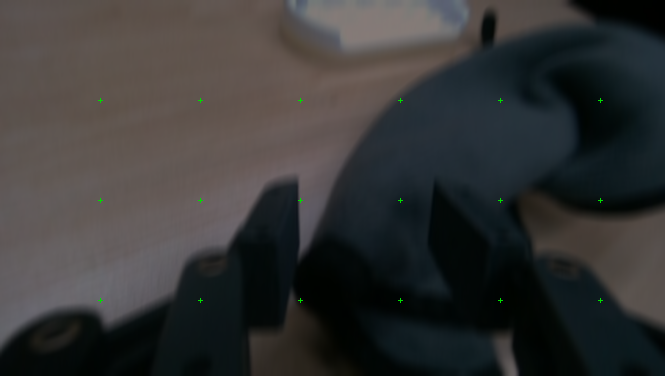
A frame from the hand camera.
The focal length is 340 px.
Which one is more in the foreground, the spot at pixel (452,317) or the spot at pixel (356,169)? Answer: The spot at pixel (452,317)
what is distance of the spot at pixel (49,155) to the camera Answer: 0.140 meters
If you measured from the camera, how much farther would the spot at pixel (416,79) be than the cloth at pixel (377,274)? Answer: 0.137 meters
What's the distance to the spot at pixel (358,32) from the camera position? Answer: 0.244 meters
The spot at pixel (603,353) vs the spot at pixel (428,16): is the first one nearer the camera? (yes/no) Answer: Yes
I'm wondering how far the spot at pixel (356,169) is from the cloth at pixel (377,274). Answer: 0.049 meters
